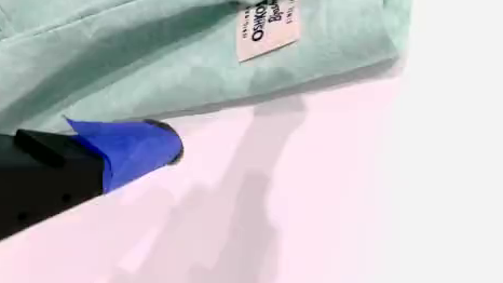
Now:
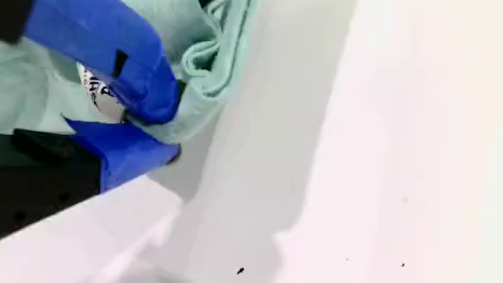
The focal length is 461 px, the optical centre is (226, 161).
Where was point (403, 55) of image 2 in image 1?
out of view
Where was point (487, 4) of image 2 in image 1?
out of view
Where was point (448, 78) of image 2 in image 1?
out of view
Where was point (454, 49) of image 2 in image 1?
out of view
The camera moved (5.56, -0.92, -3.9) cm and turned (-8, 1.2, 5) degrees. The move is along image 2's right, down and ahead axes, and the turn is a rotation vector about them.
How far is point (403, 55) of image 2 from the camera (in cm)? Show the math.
In image 1: out of view, so can't triangulate
Depth by eye ≈ 13.9 cm
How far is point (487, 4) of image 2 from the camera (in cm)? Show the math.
In image 1: out of view, so can't triangulate
Depth by eye ≈ 13.0 cm
